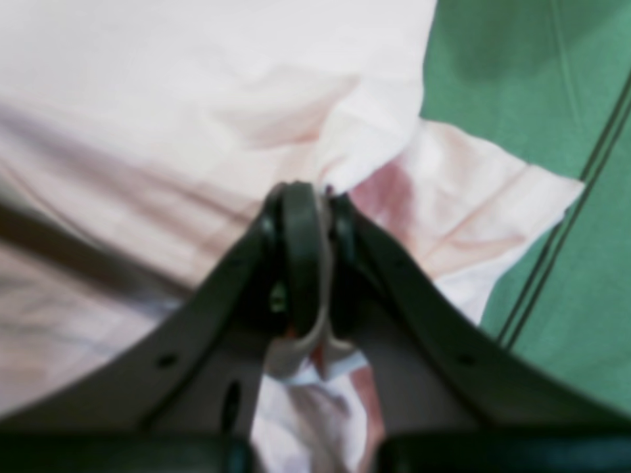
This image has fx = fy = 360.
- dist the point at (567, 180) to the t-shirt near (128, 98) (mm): 214
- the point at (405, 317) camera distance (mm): 67
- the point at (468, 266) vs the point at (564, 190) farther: point at (564, 190)
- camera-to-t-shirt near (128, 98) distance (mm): 141
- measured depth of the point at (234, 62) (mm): 148
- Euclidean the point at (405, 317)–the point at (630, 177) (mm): 212
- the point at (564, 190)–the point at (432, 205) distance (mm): 86
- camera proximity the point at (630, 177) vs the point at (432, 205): point at (432, 205)
